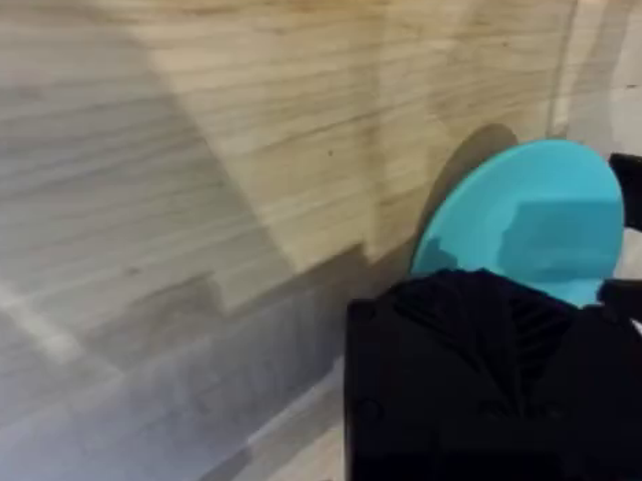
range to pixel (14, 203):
0.092 meters
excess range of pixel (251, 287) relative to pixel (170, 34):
0.036 meters
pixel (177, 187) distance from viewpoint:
0.115 meters
